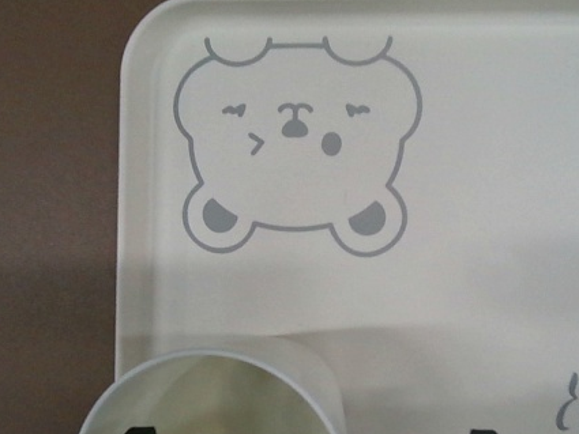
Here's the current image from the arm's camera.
- Distance between point (416,67) and the tray @ (560,199) please
Use centimetres. Just the number.
= 7.9
- Give an estimate of the distance between point (393,305) and point (243,397). Use centimetres. Just the number.
= 7.3
- What is the distance between point (52,418) and point (235,240), measured point to point? Use centimetres. Just the number.
= 11.6
- Depth to the tray @ (560,199), please. Use centimetres. Just the number.
= 20.1
